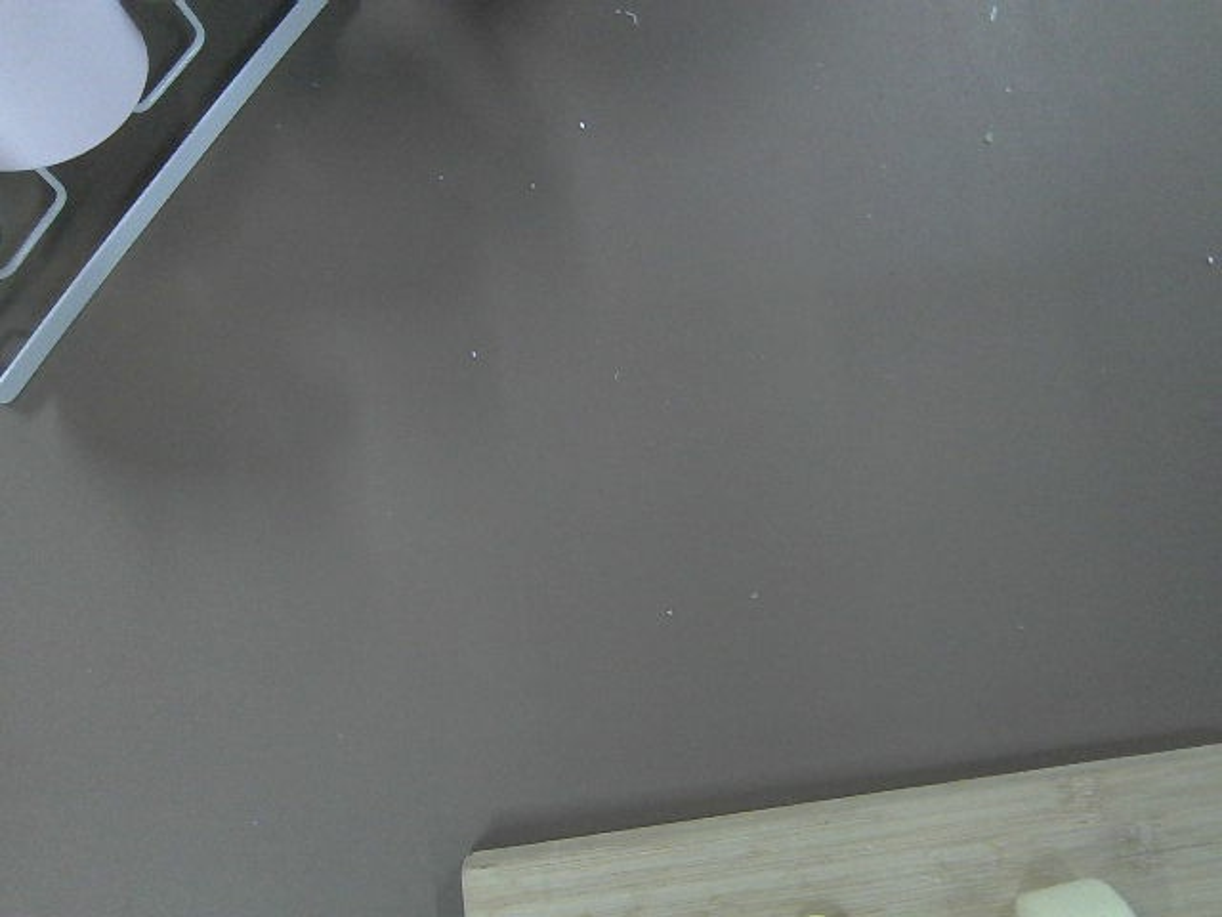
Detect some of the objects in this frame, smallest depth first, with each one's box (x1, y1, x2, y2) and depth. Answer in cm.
- wooden cutting board: [462, 745, 1222, 917], 35.3 cm
- metal wire rack: [0, 0, 327, 403], 36.0 cm

